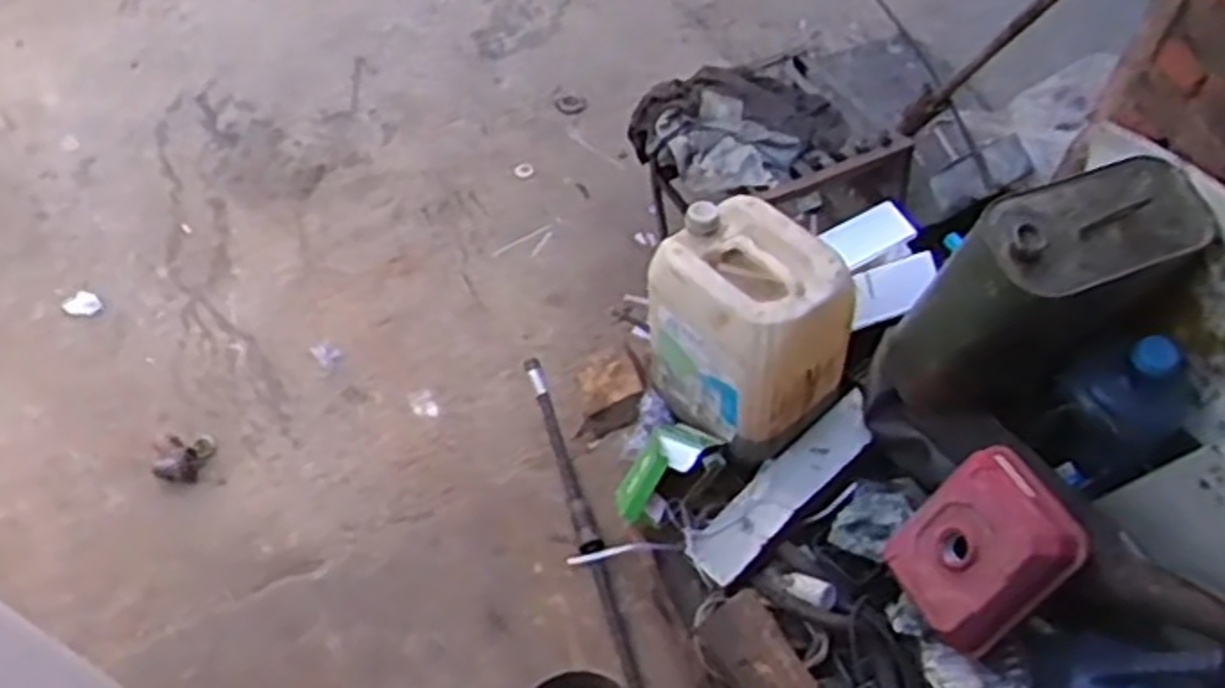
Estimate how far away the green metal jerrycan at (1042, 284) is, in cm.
148.0
